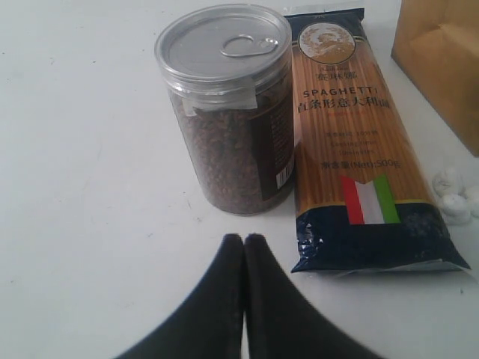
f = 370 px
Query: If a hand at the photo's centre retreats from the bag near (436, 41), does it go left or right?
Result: left
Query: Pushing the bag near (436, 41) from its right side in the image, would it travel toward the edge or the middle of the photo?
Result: the middle
